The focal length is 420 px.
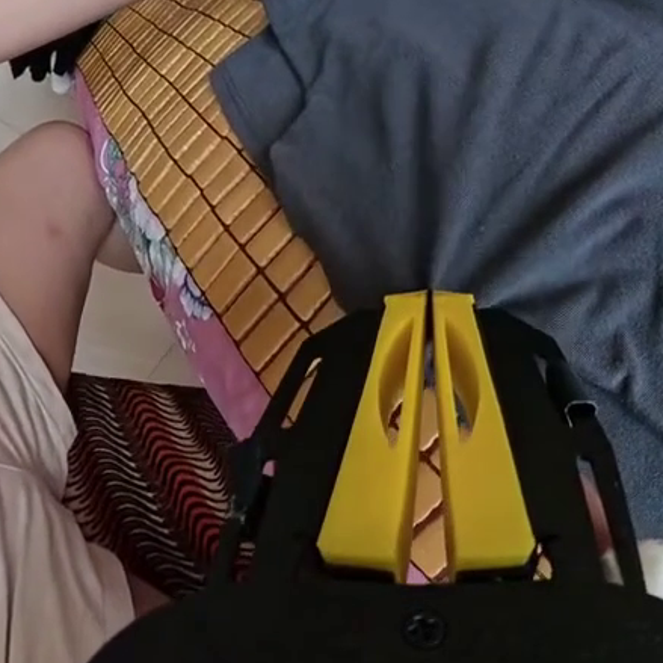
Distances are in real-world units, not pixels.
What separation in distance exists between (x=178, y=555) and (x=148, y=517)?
39 mm

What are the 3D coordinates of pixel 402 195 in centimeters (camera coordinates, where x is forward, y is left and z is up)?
(19.0, -3.2, 6.4)

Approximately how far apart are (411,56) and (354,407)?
0.695ft

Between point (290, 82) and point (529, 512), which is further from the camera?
point (290, 82)

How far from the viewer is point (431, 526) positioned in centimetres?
15.9

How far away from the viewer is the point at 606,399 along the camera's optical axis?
0.135m

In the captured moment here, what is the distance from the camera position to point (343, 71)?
22.3 cm

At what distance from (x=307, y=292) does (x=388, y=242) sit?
4.7 centimetres

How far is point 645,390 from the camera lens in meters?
0.127

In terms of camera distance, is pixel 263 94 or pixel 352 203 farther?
pixel 263 94

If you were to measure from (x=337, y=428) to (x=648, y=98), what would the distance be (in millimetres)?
206

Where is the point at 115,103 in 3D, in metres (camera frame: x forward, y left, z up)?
(0.362, 0.225, 0.215)

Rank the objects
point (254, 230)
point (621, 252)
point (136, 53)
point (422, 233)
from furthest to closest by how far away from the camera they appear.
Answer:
point (136, 53)
point (254, 230)
point (422, 233)
point (621, 252)

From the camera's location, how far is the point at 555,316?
0.146 metres

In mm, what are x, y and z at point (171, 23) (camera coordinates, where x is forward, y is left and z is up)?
(362, 186, 311)

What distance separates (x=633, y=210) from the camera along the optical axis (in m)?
0.139

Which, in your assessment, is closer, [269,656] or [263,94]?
[269,656]

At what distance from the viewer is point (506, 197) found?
166 millimetres

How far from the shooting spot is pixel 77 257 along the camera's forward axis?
0.376 metres

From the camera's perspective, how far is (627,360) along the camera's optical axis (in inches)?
5.18

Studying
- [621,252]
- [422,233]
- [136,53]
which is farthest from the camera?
[136,53]

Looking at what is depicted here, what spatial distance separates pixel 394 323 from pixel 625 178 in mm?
131

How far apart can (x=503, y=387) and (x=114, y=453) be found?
1.212 feet
